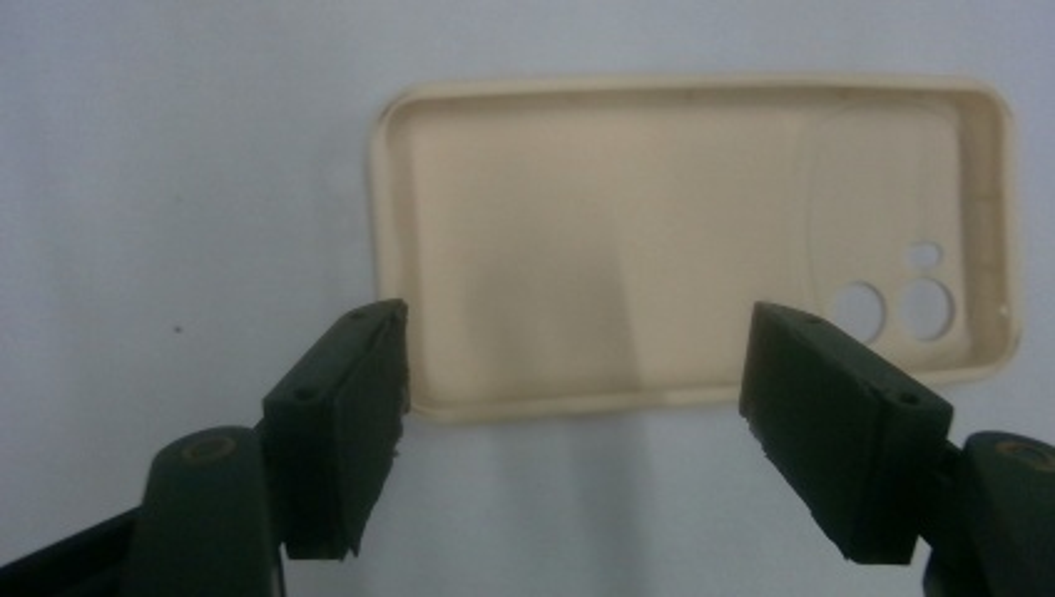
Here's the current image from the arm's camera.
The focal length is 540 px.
What's the physical length of the beige phone case near 697,235? I need it in cm.
18.2 cm
How wide is the beige phone case near 697,235 from the gripper's point of view? I need it in cm.
8.8 cm
What is the distance between the camera and the beige phone case near 697,235? I need it in cm.
14.8 cm
